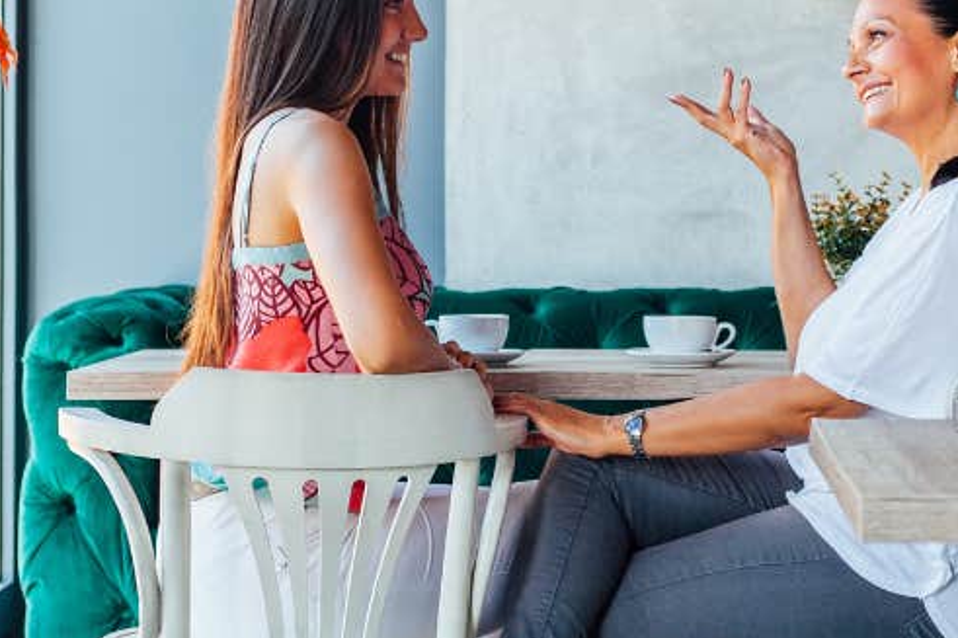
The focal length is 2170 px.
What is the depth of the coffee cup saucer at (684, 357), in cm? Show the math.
Opposite edges: (622, 350), (733, 351)
Real span ≈ 15.4 cm
Apparent span = sqrt((733 - 622)^2 + (351 - 350)^2) = 111 px
Depth = focal length * real span / apparent span = 2170 * 15.4 / 111 = 301.1 cm
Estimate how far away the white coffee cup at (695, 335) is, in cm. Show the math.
Opposite edges: (643, 334), (736, 336)
Real span ≈ 13.1 cm
Apparent span = sqrt((736 - 643)^2 + (336 - 334)^2) = 93 px
Depth = focal length * real span / apparent span = 2170 * 13.1 / 93 = 305.7 cm
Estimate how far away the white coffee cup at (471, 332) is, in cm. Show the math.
Opposite edges: (434, 330), (509, 329)
Real span ≈ 10.5 cm
Apparent span = sqrt((509 - 434)^2 + (330 - 329)^2) = 75 px
Depth = focal length * real span / apparent span = 2170 * 10.5 / 75 = 303.8 cm
